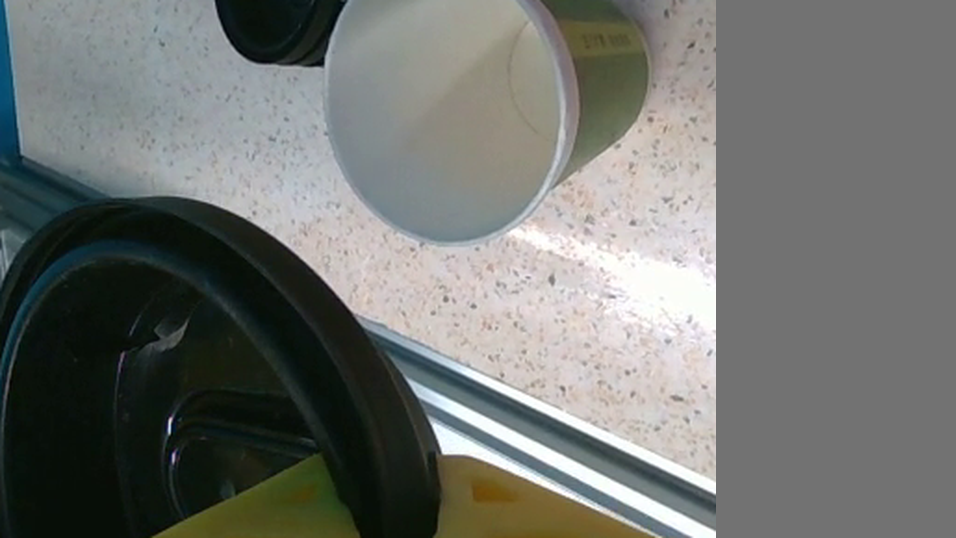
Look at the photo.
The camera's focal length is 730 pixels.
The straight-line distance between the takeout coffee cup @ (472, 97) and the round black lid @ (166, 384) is 20.3 centimeters.
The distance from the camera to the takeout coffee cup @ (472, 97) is 29.5 centimeters.
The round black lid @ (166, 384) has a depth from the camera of 13.3 centimeters.
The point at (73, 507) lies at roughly 14.1 centimeters from the camera.
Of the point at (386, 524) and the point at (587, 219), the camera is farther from the point at (587, 219).
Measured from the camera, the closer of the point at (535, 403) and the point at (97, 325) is the point at (97, 325).
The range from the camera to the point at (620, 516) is 34.6 centimeters.
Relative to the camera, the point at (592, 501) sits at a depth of 35.4 centimeters.
